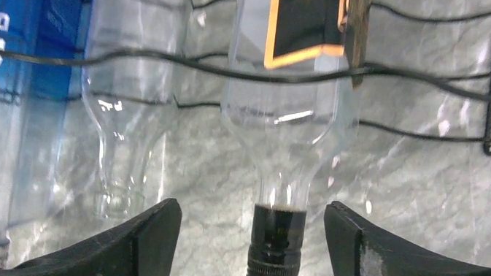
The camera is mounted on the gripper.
If the blue bottle @ (8, 93) tows the black cap @ (277, 236) behind it, which way is the pair heading in the image, right or left?
A: right
B: left
Answer: B
If the arm picks up objects in order from the left of the image to the right, which does it grab first, the blue bottle @ (8, 93) or the black cap @ (277, 236)?
A: the black cap
B: the blue bottle
Answer: B
